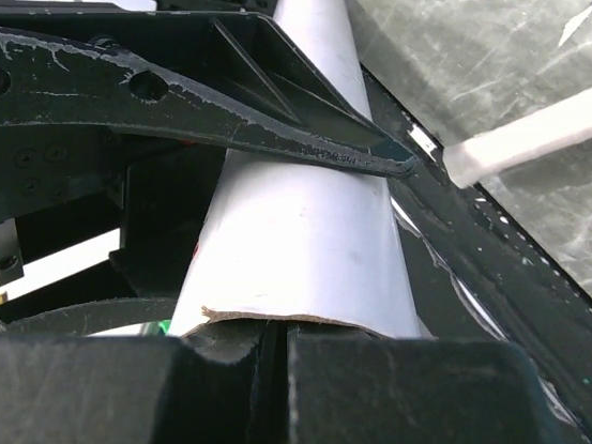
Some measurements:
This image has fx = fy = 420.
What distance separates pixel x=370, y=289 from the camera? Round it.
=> 0.09m
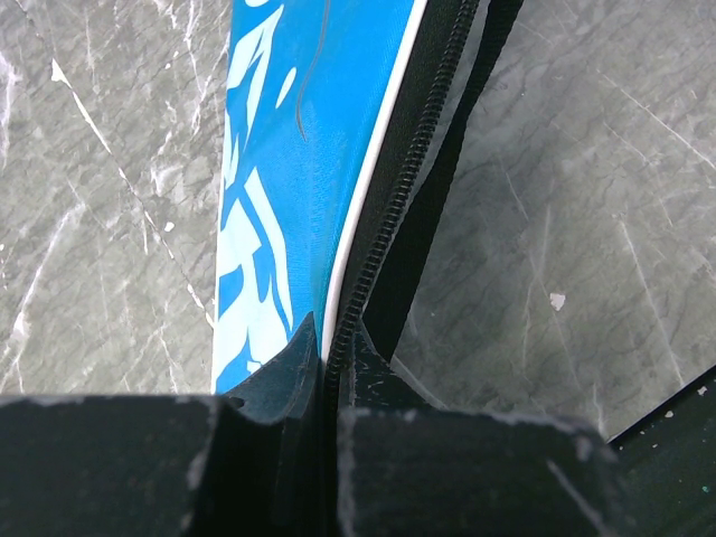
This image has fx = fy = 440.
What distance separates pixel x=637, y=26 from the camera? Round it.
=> 0.27m
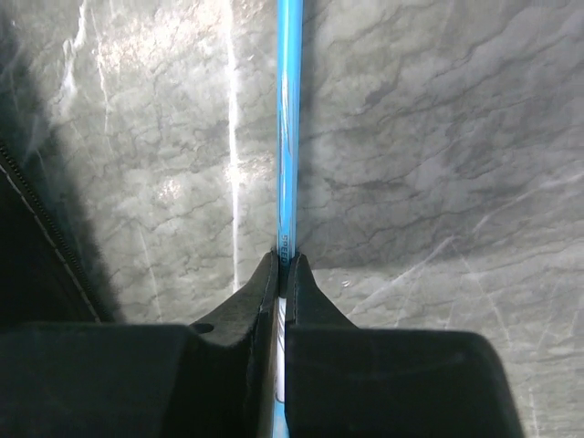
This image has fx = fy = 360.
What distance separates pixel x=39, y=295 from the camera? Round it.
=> 0.15m
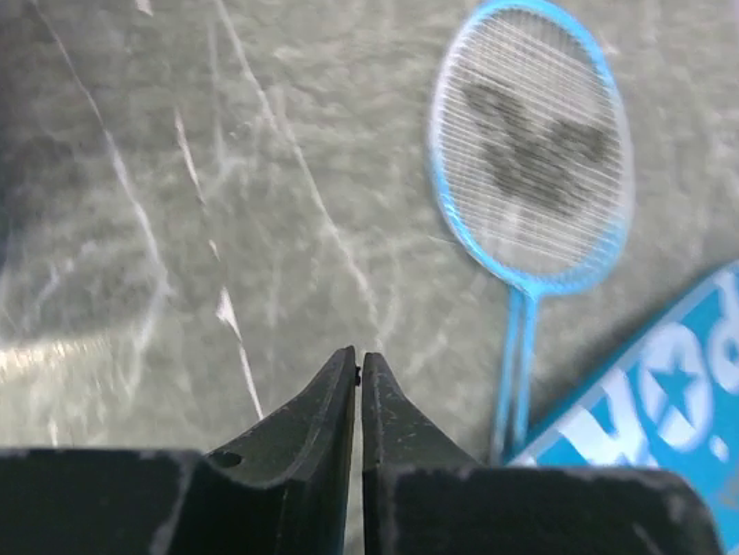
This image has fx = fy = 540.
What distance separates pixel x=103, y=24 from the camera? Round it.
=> 0.32m
